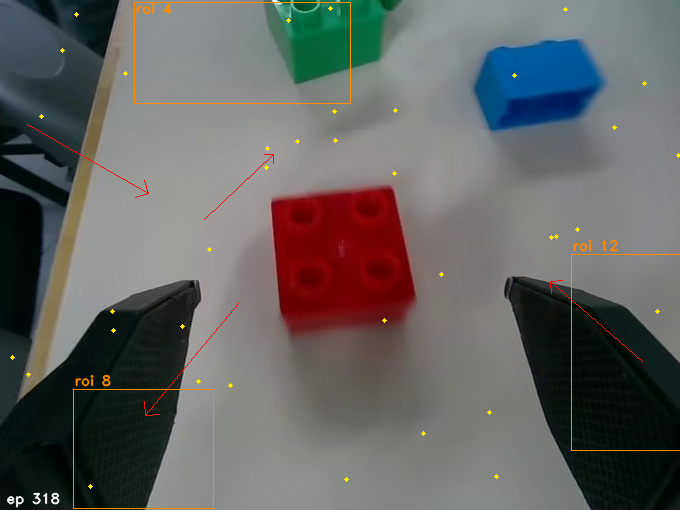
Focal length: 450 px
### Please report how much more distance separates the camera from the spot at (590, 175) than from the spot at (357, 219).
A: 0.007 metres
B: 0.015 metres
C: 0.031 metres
C: 0.031 metres

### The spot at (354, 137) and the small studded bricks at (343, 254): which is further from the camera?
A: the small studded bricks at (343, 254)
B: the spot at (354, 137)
B: the spot at (354, 137)

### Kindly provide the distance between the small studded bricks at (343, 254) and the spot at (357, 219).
0.009 metres

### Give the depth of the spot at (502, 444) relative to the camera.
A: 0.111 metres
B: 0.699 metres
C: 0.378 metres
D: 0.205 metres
A: 0.111 metres

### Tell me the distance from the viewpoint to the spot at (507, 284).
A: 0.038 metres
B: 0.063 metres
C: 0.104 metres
C: 0.104 metres

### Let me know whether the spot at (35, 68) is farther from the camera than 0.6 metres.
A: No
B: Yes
A: No

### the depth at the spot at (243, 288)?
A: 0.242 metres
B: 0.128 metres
B: 0.128 metres

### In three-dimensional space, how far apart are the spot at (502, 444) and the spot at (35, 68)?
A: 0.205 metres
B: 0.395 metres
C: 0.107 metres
B: 0.395 metres

